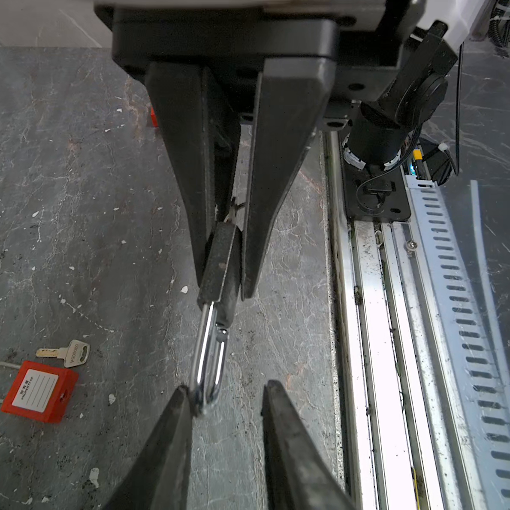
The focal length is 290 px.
Q: Which way, right or left, should a helper shove the red padlock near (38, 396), as seen by the camera, so the gap between it and the gripper grows?
A: left
Q: Suppose a hand presses on the camera-view right side of the red padlock and shoves it sideways; will the red padlock go toward the gripper or away from the gripper?
A: away from the gripper
